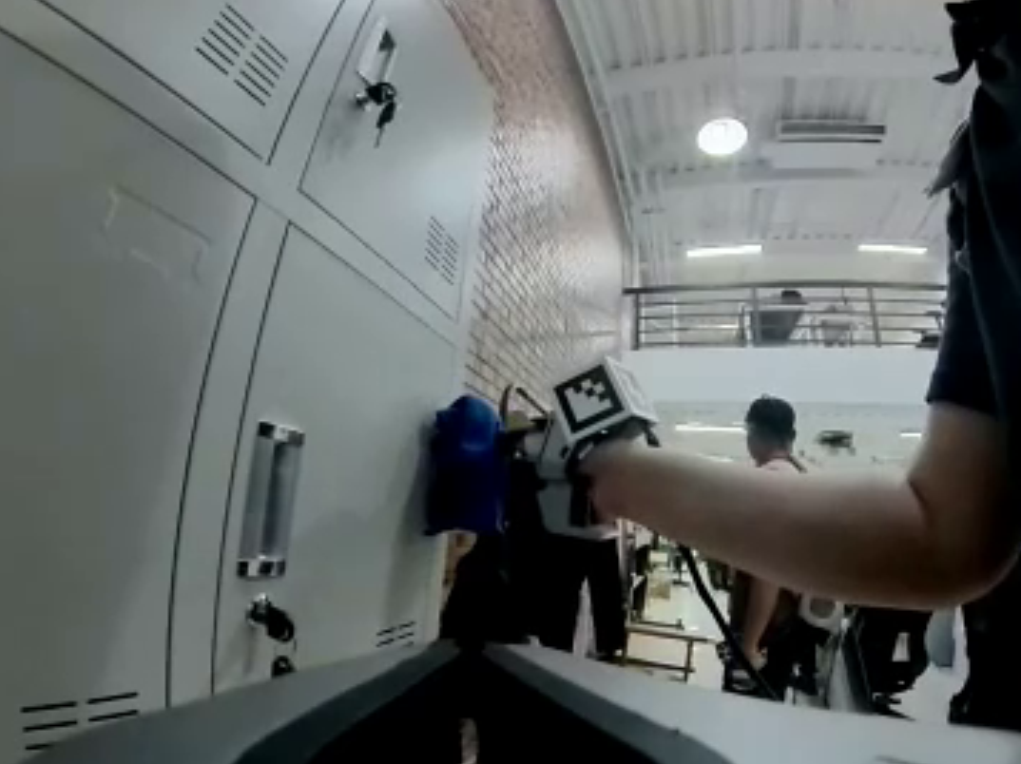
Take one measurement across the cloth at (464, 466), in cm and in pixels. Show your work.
Actual span ≈ 14.2 cm
Endpoints: (464, 397), (464, 531)
Span in the image = 531 - 397 = 134 px
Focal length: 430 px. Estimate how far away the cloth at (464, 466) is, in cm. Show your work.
Distance from the camera = focal length · actual span / span in the image = 430 · 14.2 / 134 = 45.6 cm
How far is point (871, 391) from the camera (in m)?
3.609
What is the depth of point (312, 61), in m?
0.278
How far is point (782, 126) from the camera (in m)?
3.150
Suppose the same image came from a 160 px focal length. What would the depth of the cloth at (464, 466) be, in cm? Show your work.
Distance from the camera = focal length · actual span / span in the image = 160 · 14.2 / 134 = 17.0 cm
